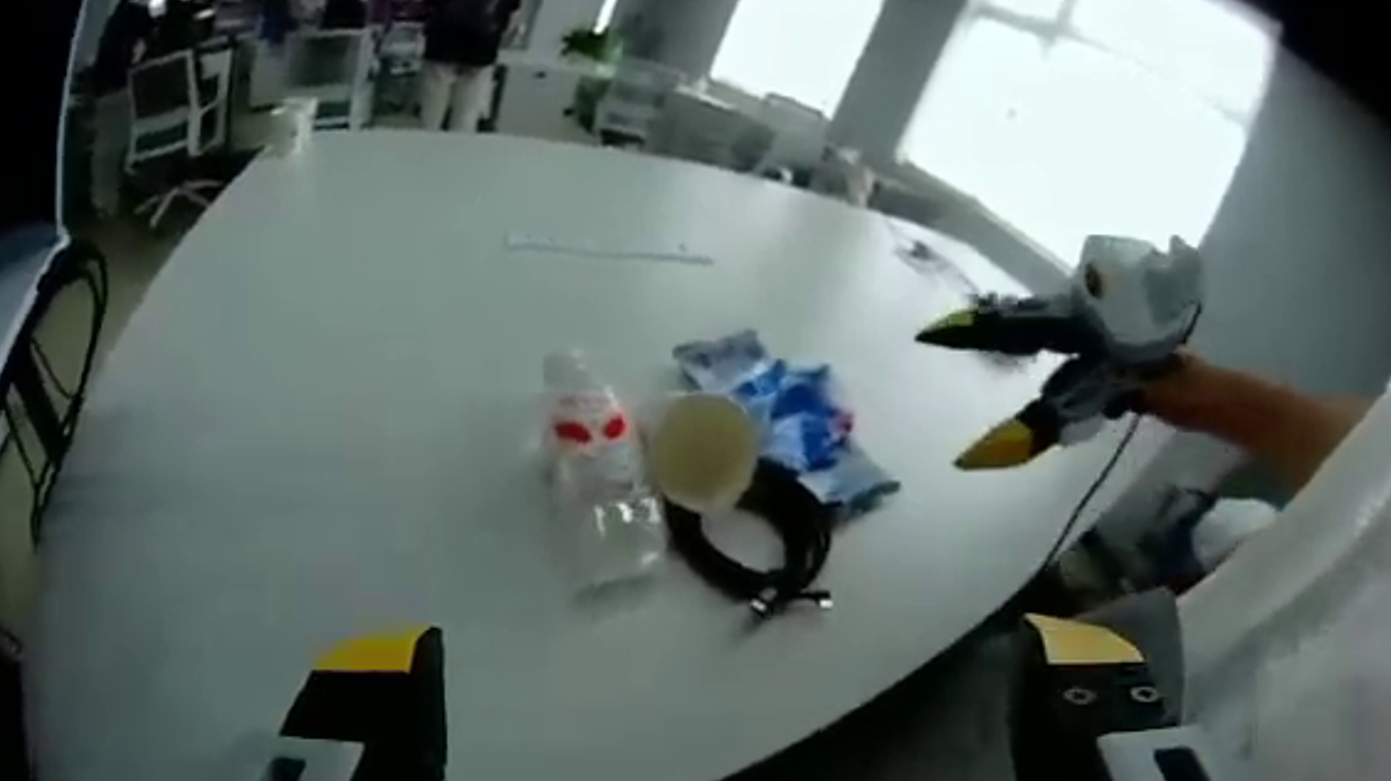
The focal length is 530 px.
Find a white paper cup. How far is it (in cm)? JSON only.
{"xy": [707, 451], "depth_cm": 31.3}
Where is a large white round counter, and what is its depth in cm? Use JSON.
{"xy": [317, 369], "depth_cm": 32.3}
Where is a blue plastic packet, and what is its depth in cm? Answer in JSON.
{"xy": [804, 423], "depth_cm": 44.5}
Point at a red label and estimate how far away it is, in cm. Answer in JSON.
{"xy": [574, 431], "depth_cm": 30.5}
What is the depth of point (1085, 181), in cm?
184.8
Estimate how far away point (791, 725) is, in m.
0.255
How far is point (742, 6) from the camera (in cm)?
359.3
